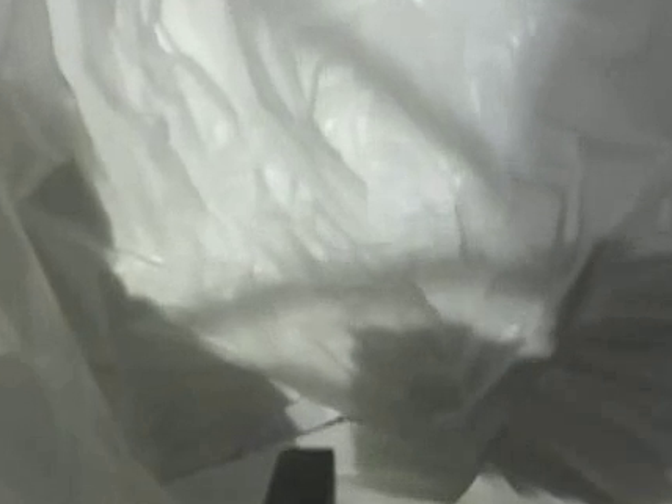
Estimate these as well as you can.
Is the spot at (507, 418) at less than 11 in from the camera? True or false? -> true
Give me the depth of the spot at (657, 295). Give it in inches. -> The depth is 7.4 in.
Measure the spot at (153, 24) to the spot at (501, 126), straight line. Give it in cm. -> Looks like 5.5 cm.
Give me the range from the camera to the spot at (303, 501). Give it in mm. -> It's about 137 mm away.
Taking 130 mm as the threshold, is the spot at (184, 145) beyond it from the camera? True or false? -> true
